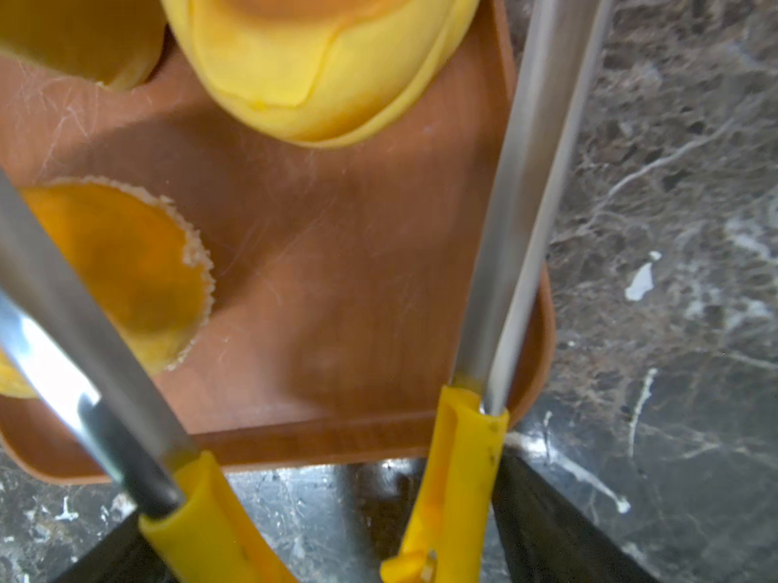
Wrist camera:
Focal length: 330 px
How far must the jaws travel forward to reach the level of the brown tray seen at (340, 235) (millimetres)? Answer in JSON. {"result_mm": 49}
